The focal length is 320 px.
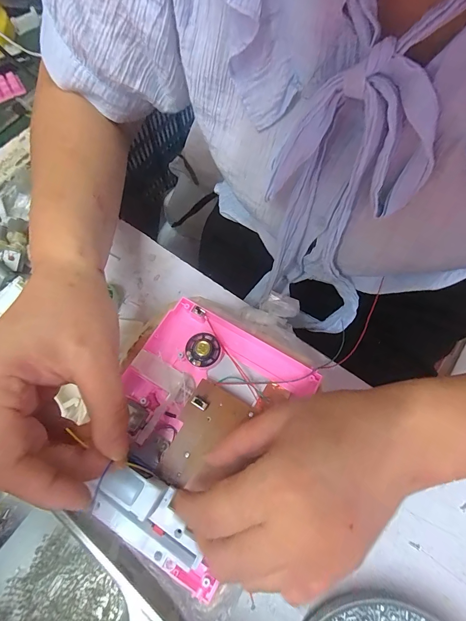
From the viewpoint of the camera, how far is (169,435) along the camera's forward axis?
9.49 inches

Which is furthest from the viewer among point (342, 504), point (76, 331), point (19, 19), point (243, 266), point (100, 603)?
point (19, 19)

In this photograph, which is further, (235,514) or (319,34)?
(319,34)

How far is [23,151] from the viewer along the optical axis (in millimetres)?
388

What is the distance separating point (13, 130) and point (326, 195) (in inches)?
17.47

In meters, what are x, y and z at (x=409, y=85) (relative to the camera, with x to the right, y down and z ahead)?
(0.089, -0.113, 0.160)

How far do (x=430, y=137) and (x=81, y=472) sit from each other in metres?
0.258

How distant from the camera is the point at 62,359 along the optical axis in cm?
15.8

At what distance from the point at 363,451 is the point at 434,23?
0.198 meters

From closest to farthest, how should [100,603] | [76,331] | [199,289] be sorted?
1. [76,331]
2. [100,603]
3. [199,289]

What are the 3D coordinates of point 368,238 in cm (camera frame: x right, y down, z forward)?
(10.1, -5.3, 23.7)

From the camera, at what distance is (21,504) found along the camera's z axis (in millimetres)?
251

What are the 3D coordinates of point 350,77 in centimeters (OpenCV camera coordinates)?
(6.1, -12.1, 16.5)

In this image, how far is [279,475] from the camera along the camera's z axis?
14.1 centimetres

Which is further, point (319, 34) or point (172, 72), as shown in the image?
point (172, 72)

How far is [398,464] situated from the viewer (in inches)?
6.24

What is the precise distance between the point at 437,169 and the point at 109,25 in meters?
0.244

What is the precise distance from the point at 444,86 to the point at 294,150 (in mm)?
78

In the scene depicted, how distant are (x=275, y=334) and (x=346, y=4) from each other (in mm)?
205

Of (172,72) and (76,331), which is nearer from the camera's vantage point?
(76,331)

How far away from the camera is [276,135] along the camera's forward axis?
0.748 ft

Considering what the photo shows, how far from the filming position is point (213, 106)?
243 mm

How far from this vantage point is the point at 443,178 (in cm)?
18.5
